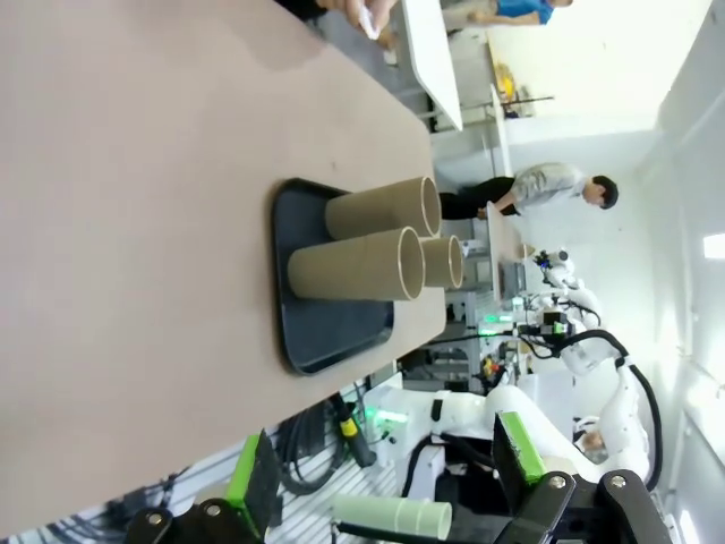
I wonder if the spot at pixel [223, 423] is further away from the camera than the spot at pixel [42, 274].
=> yes
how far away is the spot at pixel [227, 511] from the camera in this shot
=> about 8.6 centimeters
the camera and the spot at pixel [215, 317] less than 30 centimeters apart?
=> no
